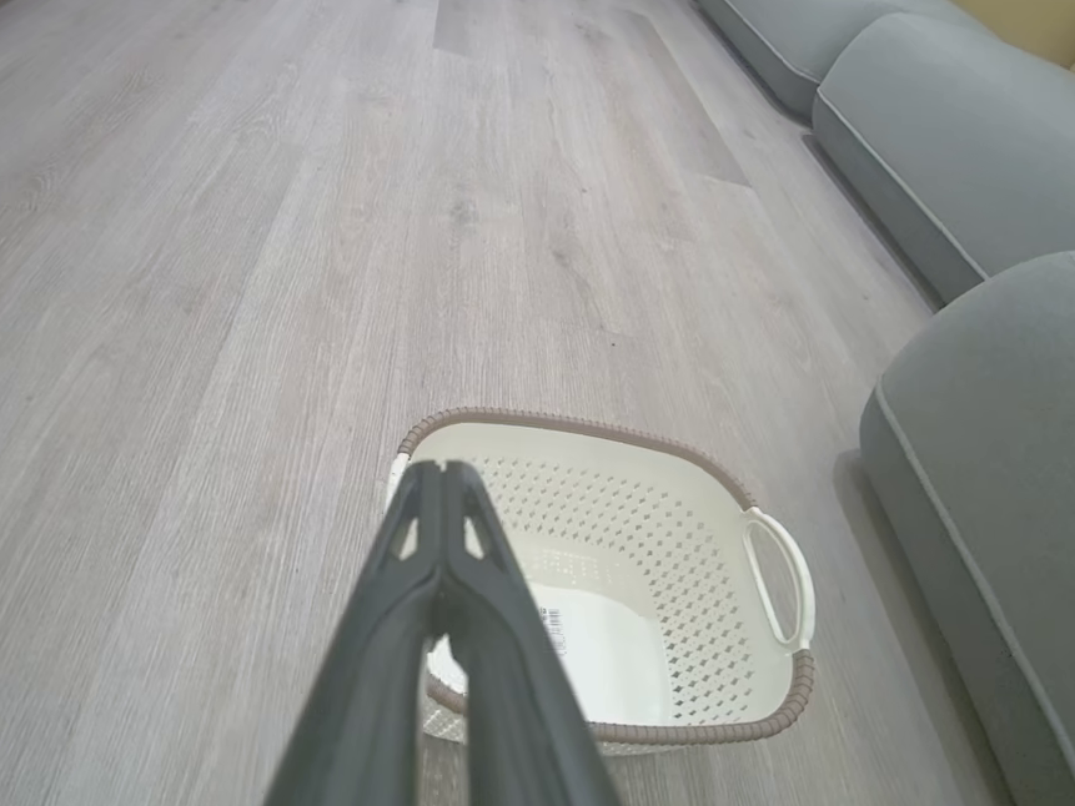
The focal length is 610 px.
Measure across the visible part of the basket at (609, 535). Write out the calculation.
Physical size ≈ 27.8 cm
Edge pixels: (509, 412), (770, 735)
Apparent size = √((770 − 509)² + (735 − 412)²) = 415 px
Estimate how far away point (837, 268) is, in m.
1.176
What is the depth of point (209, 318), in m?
0.706
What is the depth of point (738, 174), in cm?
137.6
